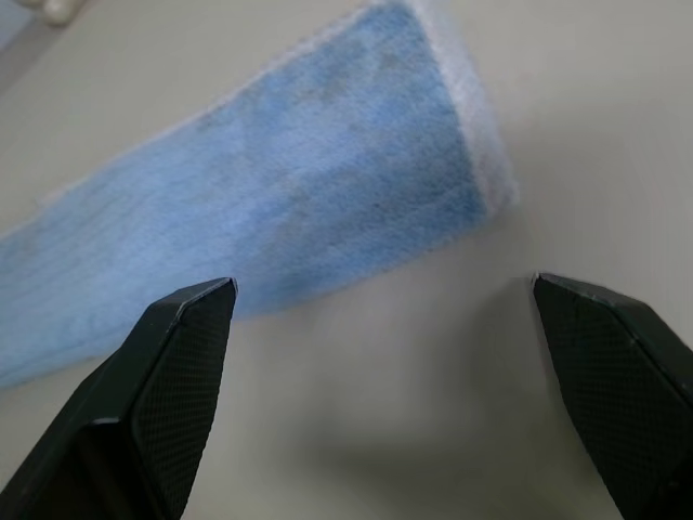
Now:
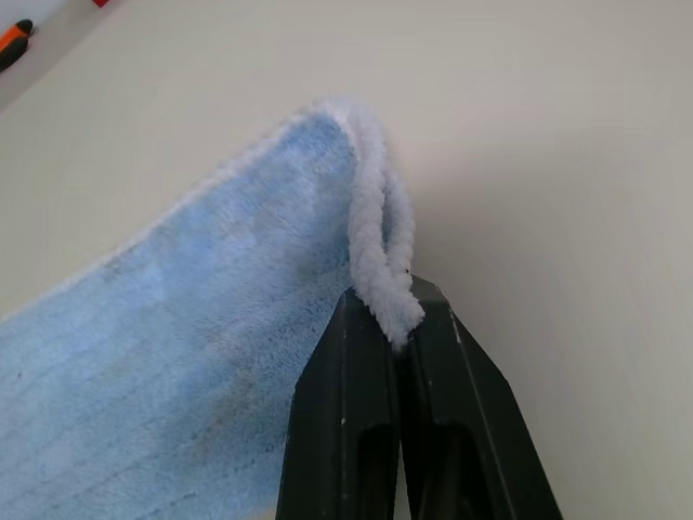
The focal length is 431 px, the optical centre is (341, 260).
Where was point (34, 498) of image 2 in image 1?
[141, 280]
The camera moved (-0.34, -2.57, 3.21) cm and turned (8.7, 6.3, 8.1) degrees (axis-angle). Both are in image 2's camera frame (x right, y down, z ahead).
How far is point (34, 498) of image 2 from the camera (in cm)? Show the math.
Match in image 1: (141, 280)
Lens distortion: small
Corrected for the turn = (141, 280) rotated by (-8.7, -6.3, -8.1) degrees = (84, 384)
Disparity in y = 384 - 498 = -114 px
Pixels from centre = 384 - 260 = 124 px
Depth = (focal length * move down - pixels from centre * move ahead) / disparity = (431 * (-2.57) - 124 * 3.21) / (-114) = (-1107.67 - 398.04) / (-114) = -1505.71 / (-114) = 13.2 cm
